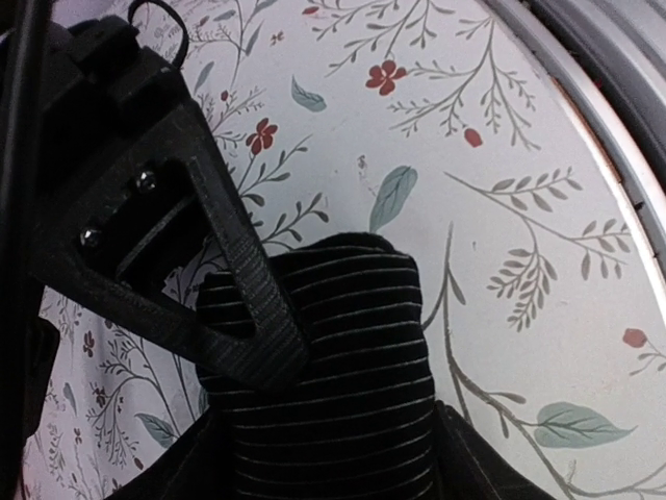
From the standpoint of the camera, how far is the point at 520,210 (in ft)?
0.340

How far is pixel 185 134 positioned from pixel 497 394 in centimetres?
11.6

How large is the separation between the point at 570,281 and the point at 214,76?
0.689 ft

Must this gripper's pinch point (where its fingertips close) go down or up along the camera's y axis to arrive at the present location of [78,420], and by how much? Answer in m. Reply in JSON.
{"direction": "down", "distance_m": 0.065}

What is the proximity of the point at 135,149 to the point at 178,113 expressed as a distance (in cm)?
1.5

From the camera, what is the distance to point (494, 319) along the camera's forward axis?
99 mm

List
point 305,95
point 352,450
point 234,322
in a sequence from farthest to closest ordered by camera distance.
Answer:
1. point 305,95
2. point 234,322
3. point 352,450

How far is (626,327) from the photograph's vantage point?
8.0cm

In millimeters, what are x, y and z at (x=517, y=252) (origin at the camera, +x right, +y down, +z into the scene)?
(59, 2, 101)

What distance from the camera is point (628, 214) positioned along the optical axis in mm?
87

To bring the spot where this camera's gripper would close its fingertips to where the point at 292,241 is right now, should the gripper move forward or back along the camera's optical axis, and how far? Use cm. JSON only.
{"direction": "forward", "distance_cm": 4.3}

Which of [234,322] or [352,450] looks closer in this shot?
[352,450]

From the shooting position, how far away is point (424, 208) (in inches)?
4.66

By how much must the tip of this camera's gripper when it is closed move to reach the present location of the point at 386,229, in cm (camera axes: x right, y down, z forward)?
(1.9, -5.7, 2.8)

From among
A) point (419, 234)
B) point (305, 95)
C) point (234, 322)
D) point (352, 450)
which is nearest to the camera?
point (352, 450)

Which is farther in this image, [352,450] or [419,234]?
[419,234]

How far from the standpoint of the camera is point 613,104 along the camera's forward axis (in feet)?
0.367

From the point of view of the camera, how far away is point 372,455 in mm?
65

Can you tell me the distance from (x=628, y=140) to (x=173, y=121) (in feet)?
0.544

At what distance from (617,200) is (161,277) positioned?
15.8 cm

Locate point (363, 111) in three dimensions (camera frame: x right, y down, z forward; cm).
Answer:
(1.4, -5.5, 13.9)

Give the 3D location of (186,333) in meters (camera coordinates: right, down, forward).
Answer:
(-0.035, 0.022, 0.080)

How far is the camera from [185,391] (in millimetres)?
141

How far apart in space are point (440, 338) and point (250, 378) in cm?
6.0

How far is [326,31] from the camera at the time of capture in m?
0.163

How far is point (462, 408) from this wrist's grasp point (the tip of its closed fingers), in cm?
4.0
